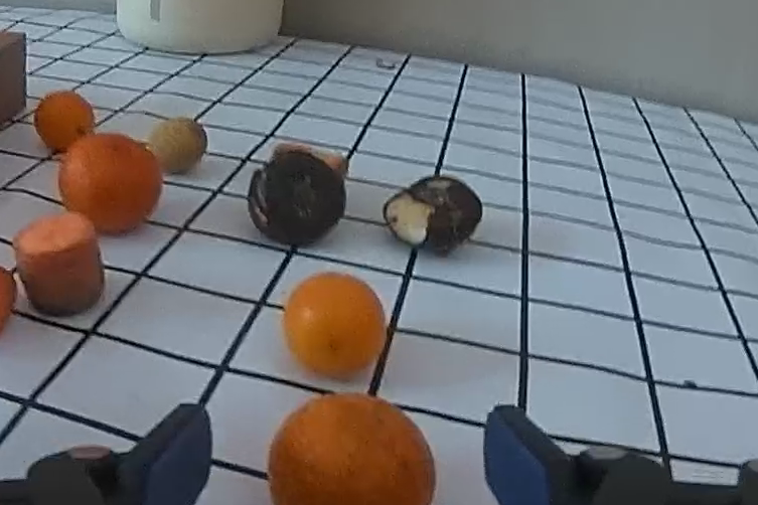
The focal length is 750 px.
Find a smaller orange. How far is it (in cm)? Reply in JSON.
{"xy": [333, 322], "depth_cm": 22.2}
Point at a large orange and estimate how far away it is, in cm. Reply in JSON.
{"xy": [351, 473], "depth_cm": 16.0}
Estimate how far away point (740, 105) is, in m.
0.585
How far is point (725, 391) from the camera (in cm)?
24.6
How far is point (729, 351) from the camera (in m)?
0.269
